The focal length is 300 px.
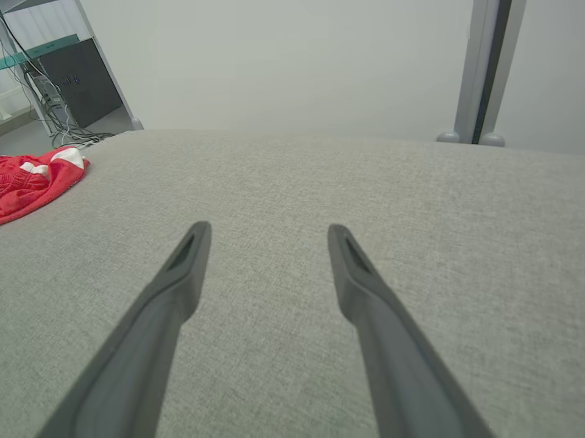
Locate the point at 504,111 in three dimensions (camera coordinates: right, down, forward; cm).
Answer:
(35.6, -18.3, 51.6)

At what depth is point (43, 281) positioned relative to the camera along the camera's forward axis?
0.766 ft

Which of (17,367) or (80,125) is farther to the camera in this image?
(80,125)

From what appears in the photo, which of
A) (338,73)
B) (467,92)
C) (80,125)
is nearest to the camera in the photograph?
(467,92)

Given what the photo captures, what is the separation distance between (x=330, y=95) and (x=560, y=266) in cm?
54.3

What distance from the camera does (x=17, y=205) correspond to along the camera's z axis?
0.33 m

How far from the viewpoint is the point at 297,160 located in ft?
1.08

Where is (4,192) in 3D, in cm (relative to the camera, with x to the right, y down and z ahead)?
(-36.3, -3.3, 34.5)

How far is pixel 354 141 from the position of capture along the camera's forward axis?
14.27 inches

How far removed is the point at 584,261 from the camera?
178 millimetres

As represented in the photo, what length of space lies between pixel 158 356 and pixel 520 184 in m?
0.28

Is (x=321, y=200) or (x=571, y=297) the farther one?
(x=321, y=200)

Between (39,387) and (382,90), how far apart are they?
24.72 inches

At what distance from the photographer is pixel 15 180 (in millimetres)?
343

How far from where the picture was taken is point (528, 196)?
0.757ft

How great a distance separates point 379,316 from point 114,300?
200 millimetres

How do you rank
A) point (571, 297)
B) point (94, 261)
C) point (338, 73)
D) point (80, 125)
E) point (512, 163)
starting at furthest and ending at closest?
point (80, 125) > point (338, 73) > point (512, 163) > point (94, 261) > point (571, 297)

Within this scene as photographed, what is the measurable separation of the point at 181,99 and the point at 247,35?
1.042 feet

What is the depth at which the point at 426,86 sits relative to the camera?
539 millimetres

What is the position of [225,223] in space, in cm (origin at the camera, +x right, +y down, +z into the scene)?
(-5.7, 0.3, 25.0)

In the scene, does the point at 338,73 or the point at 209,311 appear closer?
the point at 209,311

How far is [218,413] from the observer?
0.14m

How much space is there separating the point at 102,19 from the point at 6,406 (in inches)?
39.46
